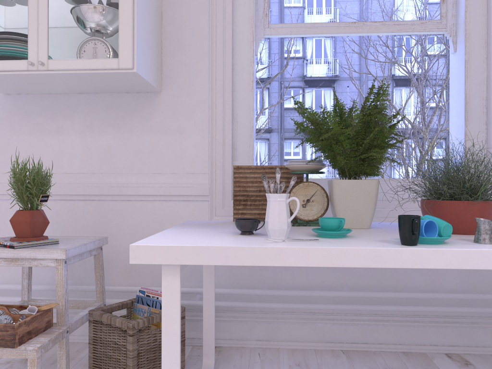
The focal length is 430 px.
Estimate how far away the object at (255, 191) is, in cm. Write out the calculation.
Opposite edges: (232, 180), (303, 180)
True span ~ 29.9 cm
Apparent span = 303 - 232 = 71 px
Depth = focal length * true span / apparent span = 430 * 29.9 / 71 = 181.1 cm
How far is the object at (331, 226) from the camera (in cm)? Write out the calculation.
Opposite edges: (312, 230), (351, 230)
True span ~ 12.0 cm
Apparent span = 351 - 312 = 39 px
Depth = focal length * true span / apparent span = 430 * 12.0 / 39 = 132.3 cm
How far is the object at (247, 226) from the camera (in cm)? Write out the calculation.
Opposite edges: (234, 223), (264, 224)
True span ~ 9.3 cm
Apparent span = sqrt((264 - 234)**2 + (224 - 223)**2) = 30 px
Depth = focal length * true span / apparent span = 430 * 9.3 / 30 = 133.3 cm
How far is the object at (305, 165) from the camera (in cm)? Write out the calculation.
Opposite edges: (285, 165), (326, 165)
True span ~ 16.1 cm
Apparent span = 326 - 285 = 41 px
Depth = focal length * true span / apparent span = 430 * 16.1 / 41 = 168.9 cm
